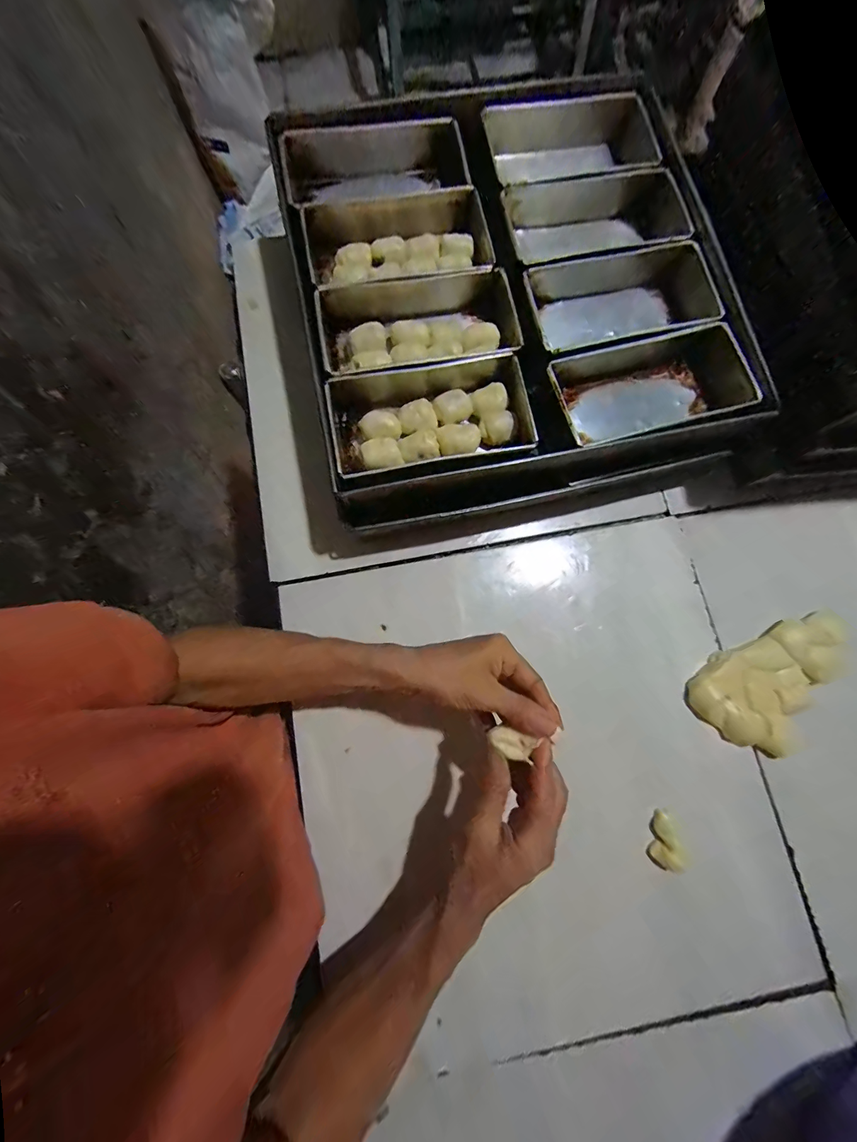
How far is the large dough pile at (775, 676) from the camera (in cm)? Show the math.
Edges: (825, 611), (739, 747)
Real span ~ 17.9 cm
Apparent span = sqrt((825 - 739)**2 + (747 - 611)**2) = 161 px
Focal length ~ 370 px
Distance = focal length * real span / apparent span = 370 * 17.9 / 161 = 41.1 cm
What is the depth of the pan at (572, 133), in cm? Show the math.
Edges: (488, 147), (650, 125)
Real span ~ 20.1 cm
Apparent span = sqrt((650 - 488)**2 + (147 - 125)**2) = 163 px
Distance = focal length * real span / apparent span = 370 * 20.1 / 163 = 45.6 cm
